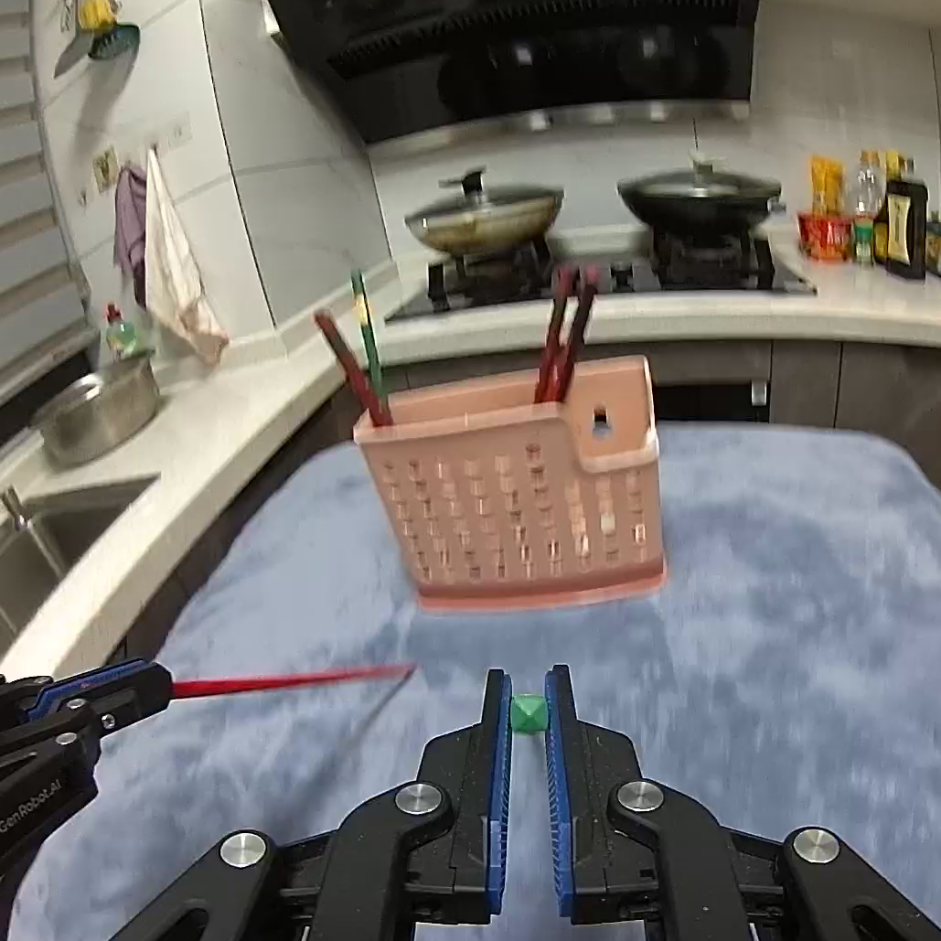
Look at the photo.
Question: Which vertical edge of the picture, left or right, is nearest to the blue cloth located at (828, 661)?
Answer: Right

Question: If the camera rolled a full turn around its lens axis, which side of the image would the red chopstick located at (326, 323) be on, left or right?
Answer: Left

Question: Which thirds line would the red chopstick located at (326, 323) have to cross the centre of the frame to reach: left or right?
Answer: Right

